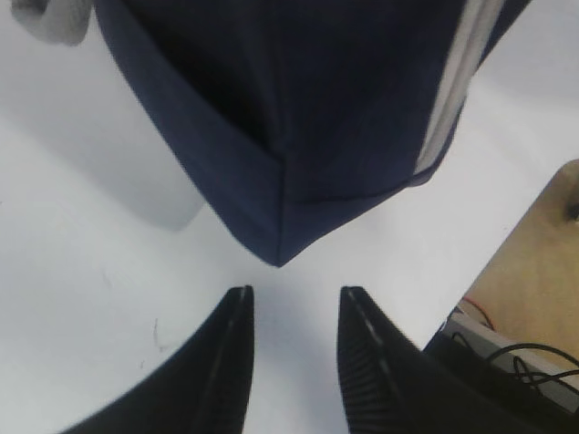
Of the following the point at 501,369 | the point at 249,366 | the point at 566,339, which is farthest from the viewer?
the point at 566,339

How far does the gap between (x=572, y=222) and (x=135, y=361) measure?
1582 mm

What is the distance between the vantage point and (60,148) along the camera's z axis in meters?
0.299

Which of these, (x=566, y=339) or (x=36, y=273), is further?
(x=566, y=339)

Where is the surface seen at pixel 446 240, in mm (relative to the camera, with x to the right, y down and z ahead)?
(129, 19, 370)

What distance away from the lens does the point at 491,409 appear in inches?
2.69

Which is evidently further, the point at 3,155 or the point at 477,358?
the point at 477,358

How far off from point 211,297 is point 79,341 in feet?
0.289

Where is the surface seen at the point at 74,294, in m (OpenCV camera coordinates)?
(-0.142, 0.051, 0.301)

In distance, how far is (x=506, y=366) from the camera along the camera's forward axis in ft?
2.451

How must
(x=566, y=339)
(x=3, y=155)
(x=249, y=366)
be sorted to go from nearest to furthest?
(x=249, y=366) < (x=3, y=155) < (x=566, y=339)

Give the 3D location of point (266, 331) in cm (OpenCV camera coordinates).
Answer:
(-1.6, 8.2, 32.7)

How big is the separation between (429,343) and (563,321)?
1.338m

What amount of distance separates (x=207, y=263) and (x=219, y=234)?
2.2 cm

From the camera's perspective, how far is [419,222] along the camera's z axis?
1.203 ft

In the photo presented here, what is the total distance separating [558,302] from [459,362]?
2.895 feet

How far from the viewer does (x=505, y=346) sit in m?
0.839

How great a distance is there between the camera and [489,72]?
400 millimetres

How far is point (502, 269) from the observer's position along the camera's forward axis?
4.642ft

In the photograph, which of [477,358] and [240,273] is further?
[477,358]

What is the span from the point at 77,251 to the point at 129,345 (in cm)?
7.2

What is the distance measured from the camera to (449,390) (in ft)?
0.241

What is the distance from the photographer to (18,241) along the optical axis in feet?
0.973
